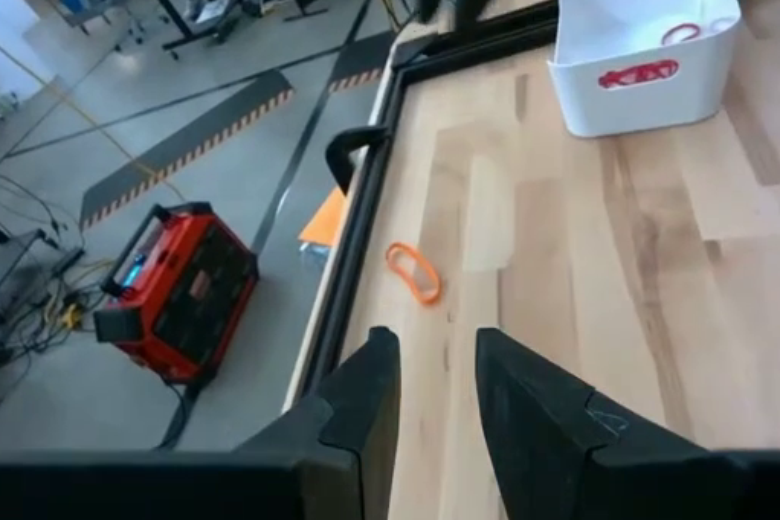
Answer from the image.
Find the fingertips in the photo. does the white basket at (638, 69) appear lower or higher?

higher

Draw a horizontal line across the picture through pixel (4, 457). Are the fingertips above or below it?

above

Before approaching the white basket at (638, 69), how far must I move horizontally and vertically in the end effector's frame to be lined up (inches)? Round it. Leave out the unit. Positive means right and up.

(7, 3)

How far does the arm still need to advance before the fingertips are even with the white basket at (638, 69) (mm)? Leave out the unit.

320

